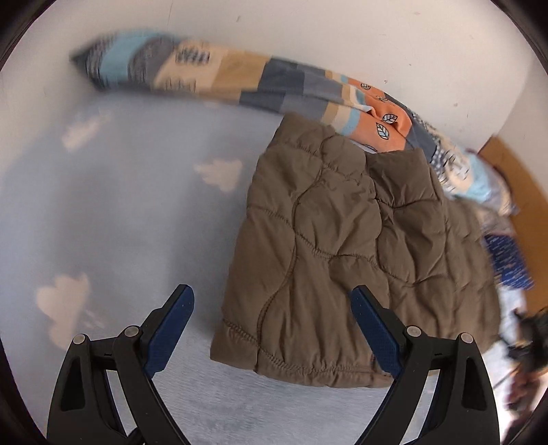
Measured from the camera, the farther of the surface at x=297, y=139 and the surface at x=422, y=255 is the surface at x=297, y=139.
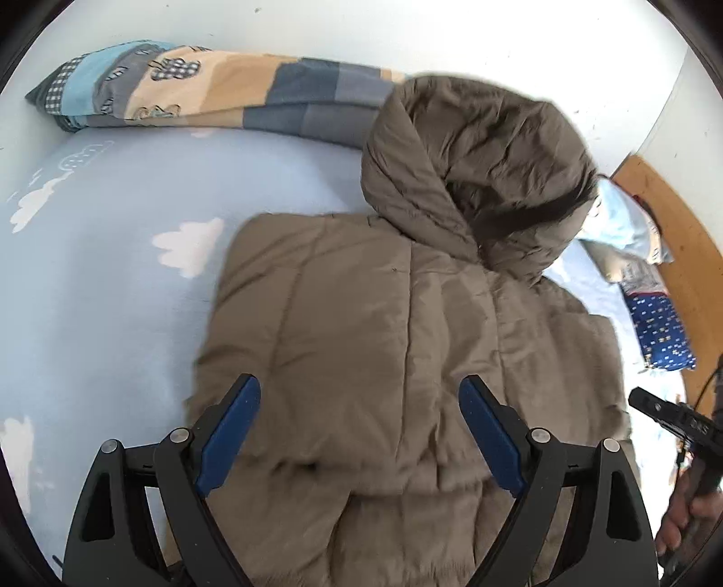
Measured from the camera, the farther of the surface at x=328, y=473 and the surface at x=479, y=133 is the surface at x=479, y=133.
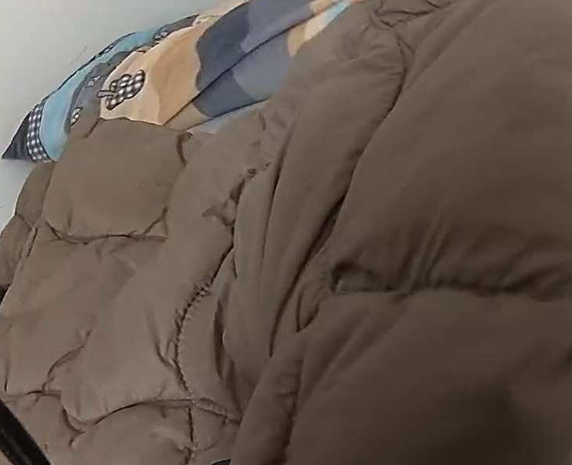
Measured from the camera, the farther of the surface at x=29, y=73 and the surface at x=374, y=317 is the surface at x=29, y=73.
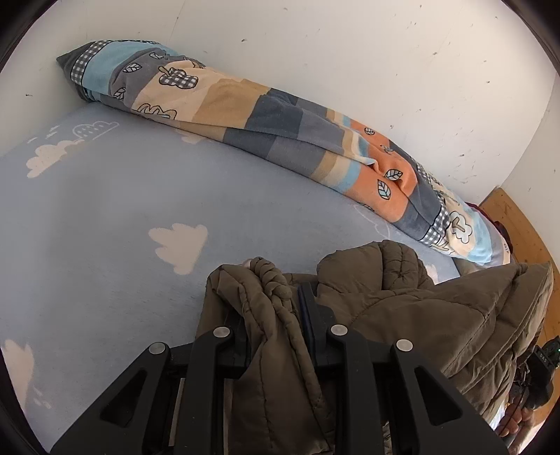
Measured from the camera, the farther of the surface at x=150, y=154 and the surface at x=133, y=354 is the surface at x=150, y=154.
